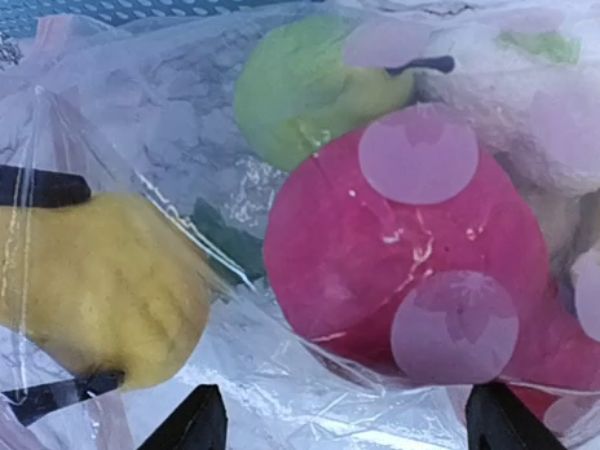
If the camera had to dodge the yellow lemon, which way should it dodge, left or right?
right

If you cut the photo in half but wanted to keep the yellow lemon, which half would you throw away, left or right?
right

